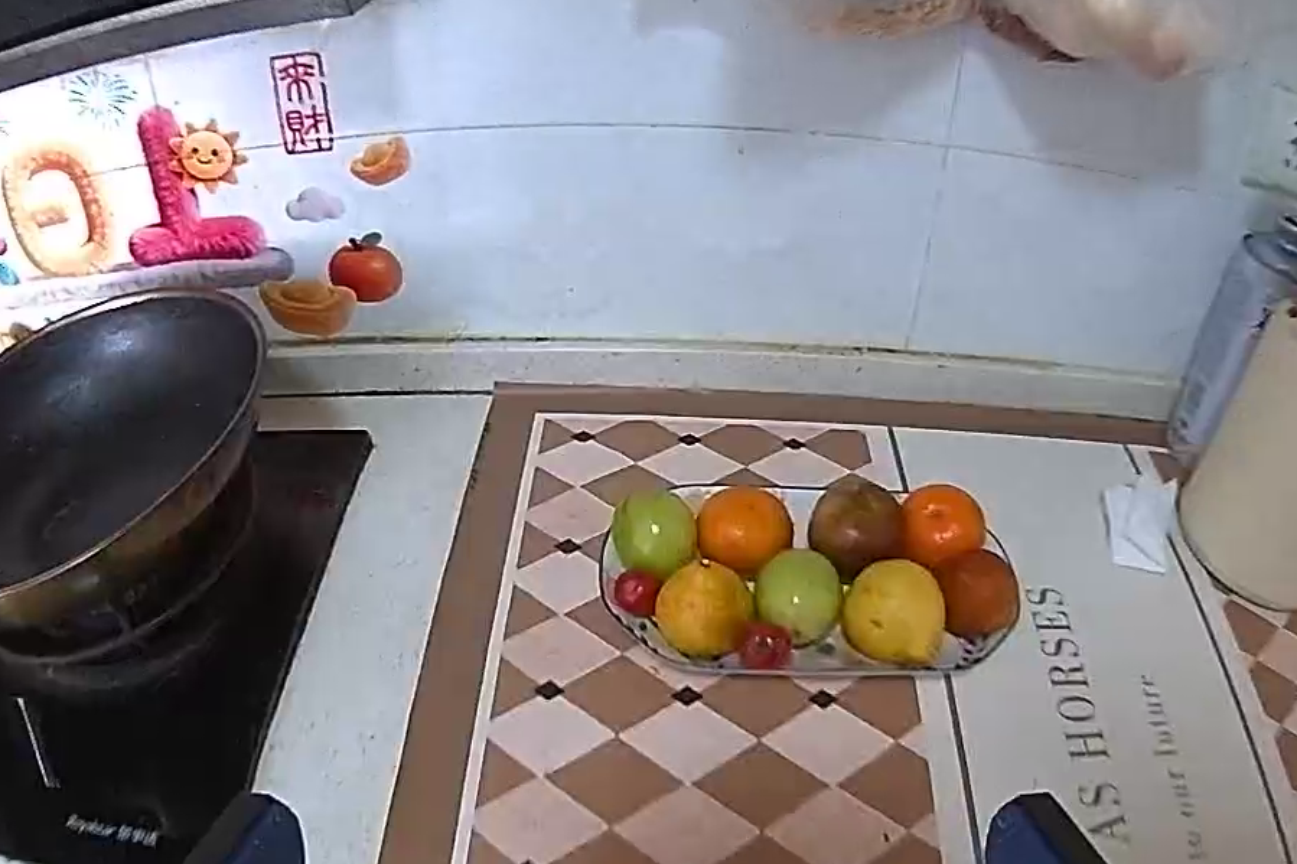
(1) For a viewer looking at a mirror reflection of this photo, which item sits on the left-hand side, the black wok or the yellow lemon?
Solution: the yellow lemon
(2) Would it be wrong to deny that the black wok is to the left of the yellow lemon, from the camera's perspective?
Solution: yes
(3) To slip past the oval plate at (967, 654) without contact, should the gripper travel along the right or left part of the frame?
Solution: left
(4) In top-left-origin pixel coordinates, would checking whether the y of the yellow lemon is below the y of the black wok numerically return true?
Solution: no
